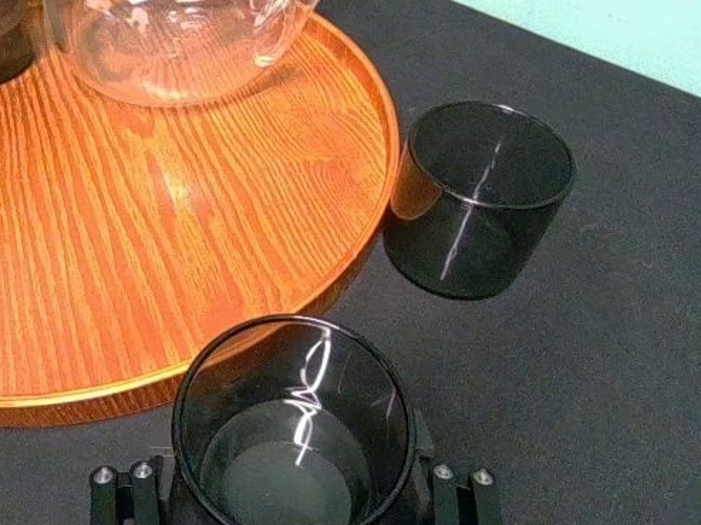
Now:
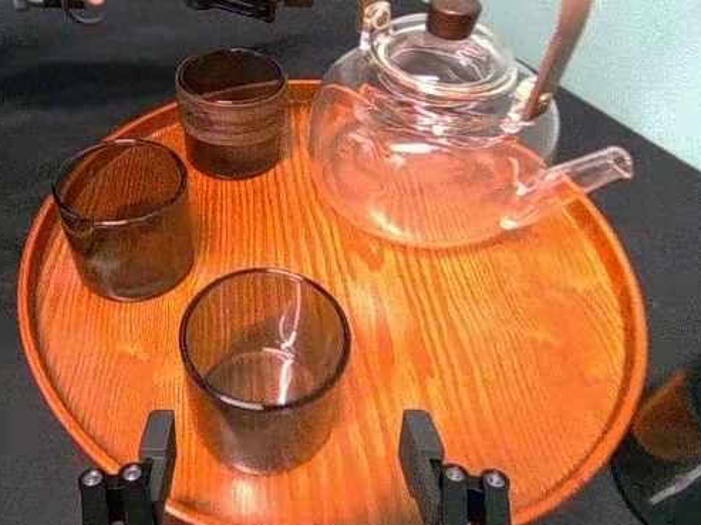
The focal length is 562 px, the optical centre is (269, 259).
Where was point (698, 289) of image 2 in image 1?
[446, 90]
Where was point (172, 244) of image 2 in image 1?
out of view
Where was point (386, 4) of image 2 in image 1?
out of view
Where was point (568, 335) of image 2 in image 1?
[336, 150]
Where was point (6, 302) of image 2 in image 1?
out of view
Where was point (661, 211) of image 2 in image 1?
[411, 34]
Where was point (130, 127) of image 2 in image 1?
out of view
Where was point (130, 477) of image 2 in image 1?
on the gripper
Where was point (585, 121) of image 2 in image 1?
out of view
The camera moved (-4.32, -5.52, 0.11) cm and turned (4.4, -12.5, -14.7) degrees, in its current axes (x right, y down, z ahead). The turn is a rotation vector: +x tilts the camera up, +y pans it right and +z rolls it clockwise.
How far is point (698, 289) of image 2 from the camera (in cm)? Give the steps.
Same point in image 1: (446, 90)
Lens distortion: small
With the camera's turn undone = (446, 90) rotated by (-4.4, 12.5, 14.7) degrees = (624, 191)
Parallax in y = 191 - 289 = -98 px
Pixels from centre = 191 - 259 = -68 px
Depth = (focal length * move down - pixels from centre * move ahead) / parallax = (562 * (-5.52) - (-68) * 0.11) / (-98) = (-3102.24 - (-7.48)) / (-98) = -3094.76 / (-98) = 31.6 cm
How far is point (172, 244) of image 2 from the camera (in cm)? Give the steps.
Same point in image 1: out of view, so can't triangulate
Depth by eye ≈ 28.5 cm
